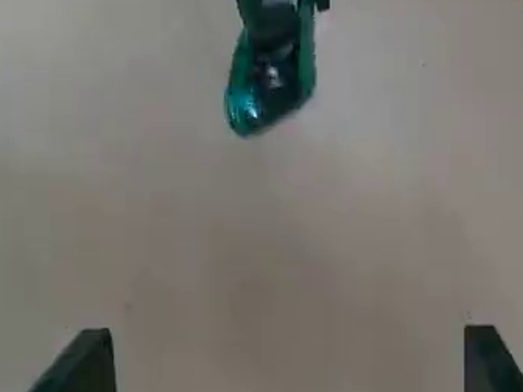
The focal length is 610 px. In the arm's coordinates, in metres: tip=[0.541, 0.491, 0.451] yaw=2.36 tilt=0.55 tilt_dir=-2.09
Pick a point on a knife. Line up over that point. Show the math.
Knife: pixel (266, 61)
Spot straight below the gripper: (398, 368)
Offset right in the picture ≈ -0.028 m
Offset up in the picture ≈ 0.119 m
Picture right, in the arm's axes = (cos(yaw), sin(yaw)) = (cos(2.36), sin(2.36)) = (-0.710, 0.704)
Picture up, in the arm's axes = (-sin(yaw), cos(yaw)) = (-0.704, -0.710)
Move = offset right * picture right + offset up * picture up = -0.028 * (-0.710, 0.704) + 0.119 * (-0.704, -0.710) = (-0.064, -0.104) m
Target = tip + move = (0.541, 0.491) + (-0.064, -0.104) = (0.477, 0.387) m
Distance to move = sqrt((-0.064)^2 + (-0.104)^2) = 0.122 m
Lined up before the move (within 0.02 m)? 0.122 >= 0.02, so no
